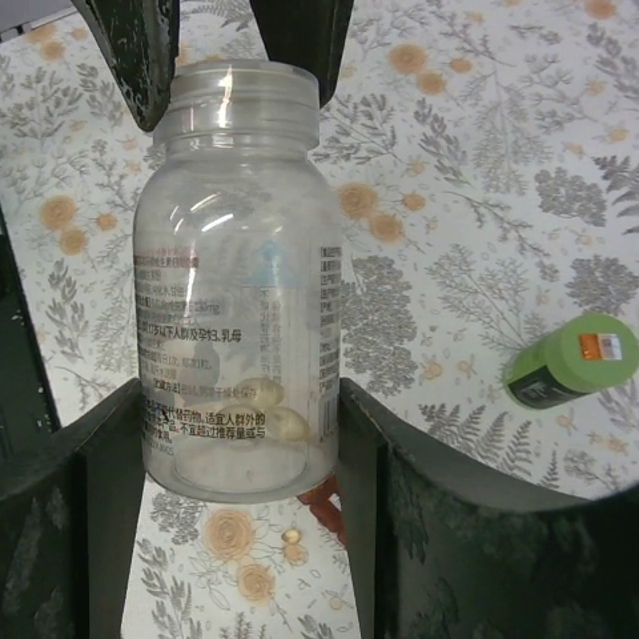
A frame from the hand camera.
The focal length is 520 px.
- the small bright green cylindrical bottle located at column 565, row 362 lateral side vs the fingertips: Right
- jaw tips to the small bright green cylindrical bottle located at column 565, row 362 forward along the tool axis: 11.8 cm
